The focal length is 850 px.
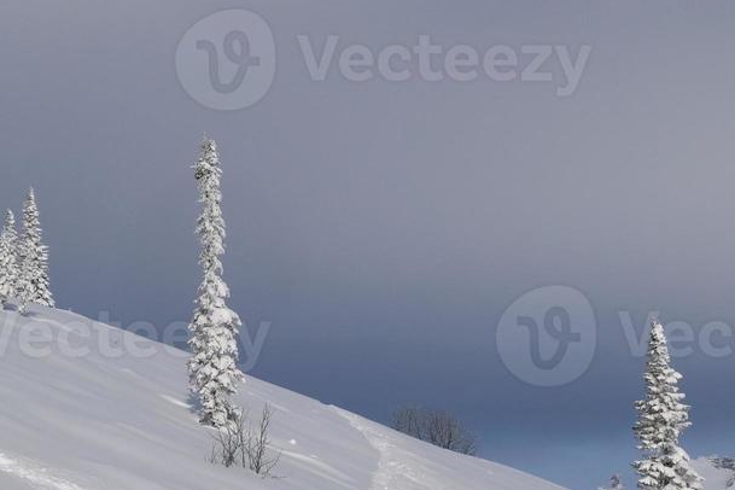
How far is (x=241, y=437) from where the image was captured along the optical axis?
14224mm

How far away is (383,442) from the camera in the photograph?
25918mm

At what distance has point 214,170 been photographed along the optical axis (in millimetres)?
24778

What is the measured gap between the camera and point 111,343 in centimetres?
3317

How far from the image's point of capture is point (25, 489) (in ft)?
25.6

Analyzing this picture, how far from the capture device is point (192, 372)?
22.0m

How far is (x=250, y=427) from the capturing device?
21254 millimetres

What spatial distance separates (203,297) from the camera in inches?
922
